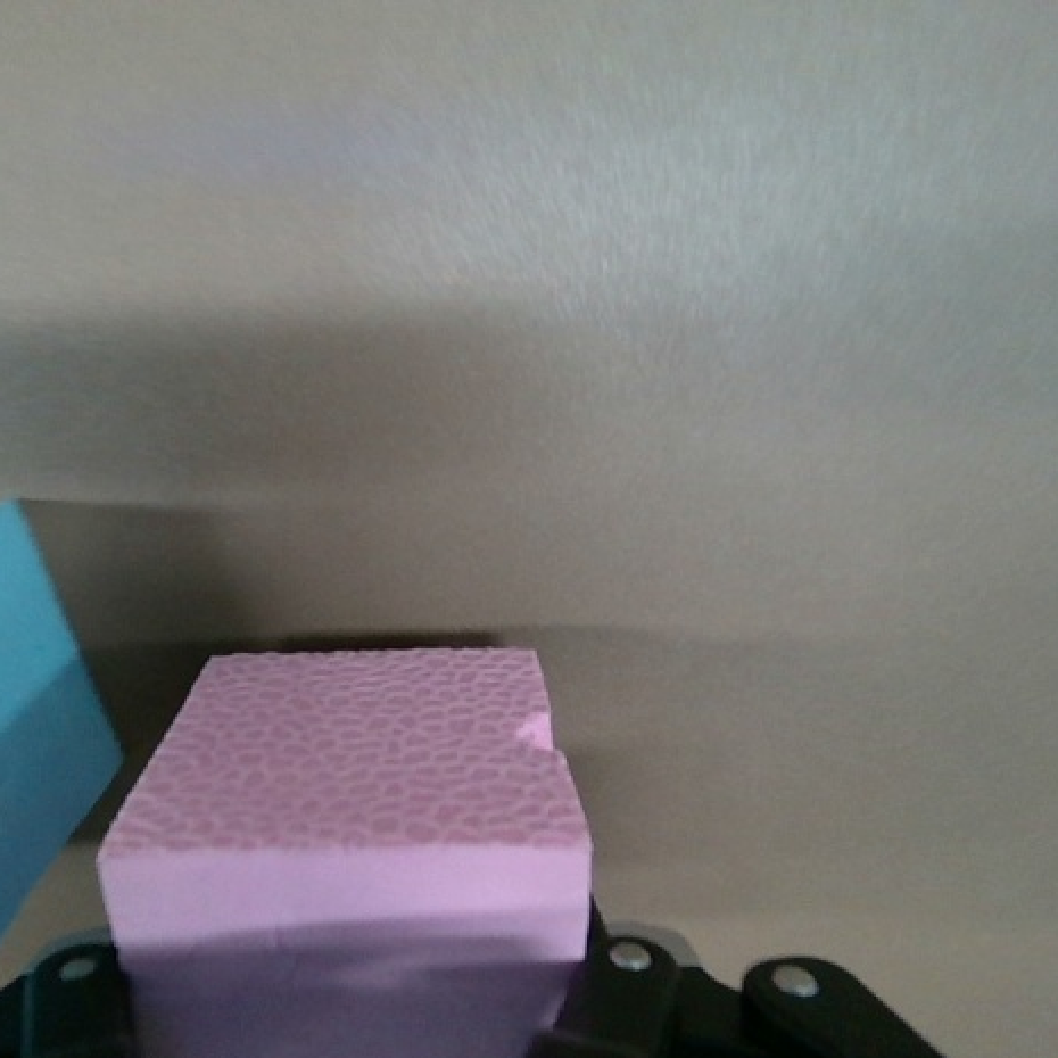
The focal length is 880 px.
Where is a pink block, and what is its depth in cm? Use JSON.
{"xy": [346, 858], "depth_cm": 10.8}
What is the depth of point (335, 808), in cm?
11.6
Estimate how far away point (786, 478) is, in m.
0.164
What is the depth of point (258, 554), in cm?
17.0
